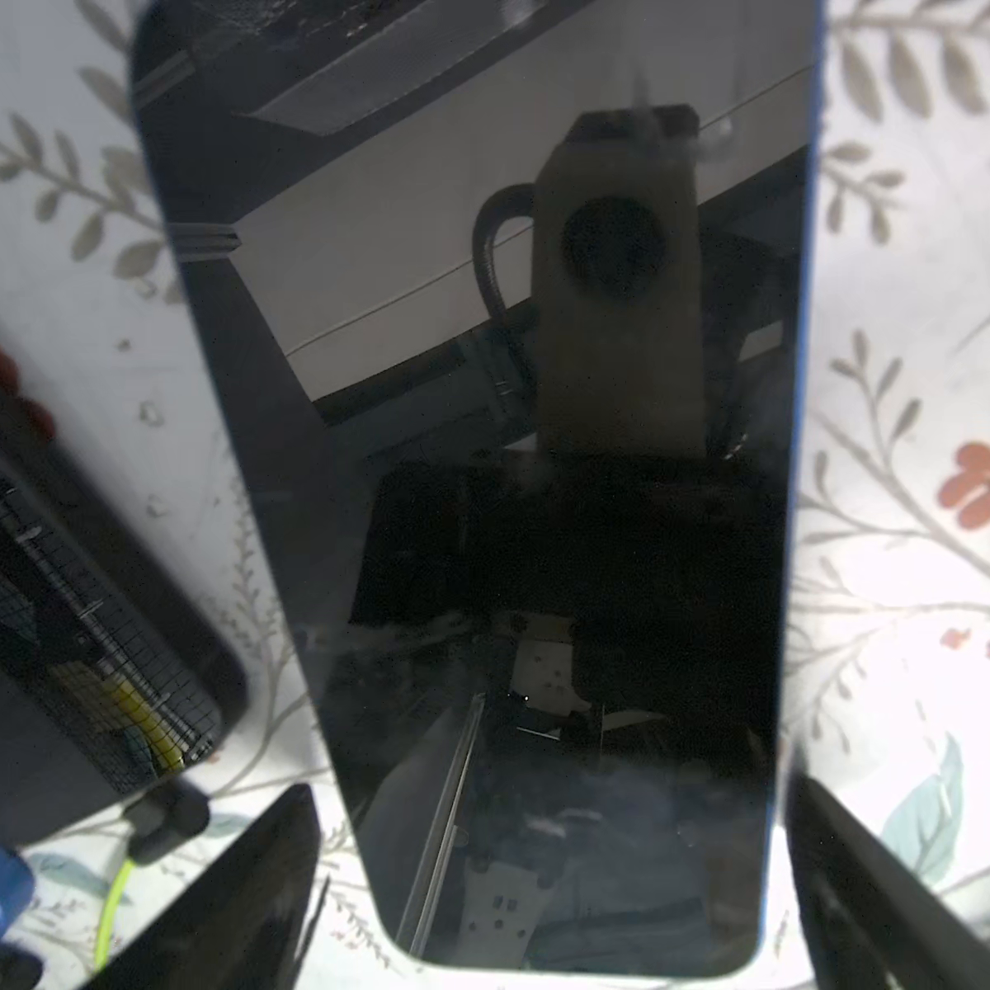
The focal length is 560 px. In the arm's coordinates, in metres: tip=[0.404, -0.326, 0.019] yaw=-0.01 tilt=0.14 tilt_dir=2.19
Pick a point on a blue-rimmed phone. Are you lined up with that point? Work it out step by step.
Blue-rimmed phone: at (484, 430)
Where the gripper would land: (548, 794)
Offset right in the picture ≈ -0.009 m
Offset up in the picture ≈ 0.062 m
Picture right, in the arm's axes = (cos(yaw), sin(yaw)) = (cos(-0.01), sin(-0.01)) = (1.000, -0.010)
Picture up, in the arm's axes = (-sin(yaw), cos(yaw)) = (0.010, 1.000)
Move = offset right × picture right + offset up × picture up = -0.009 × (1.000, -0.010) + 0.062 × (0.010, 1.000) = (-0.008, 0.062) m
Target = tip + move = (0.404, -0.326) + (-0.008, 0.062) = (0.396, -0.264) m
Length of the move = √((-0.008)² + 0.062²) = 0.063 m
Lined up (within 0.02 m)? 0.063 ≥ 0.02, so no
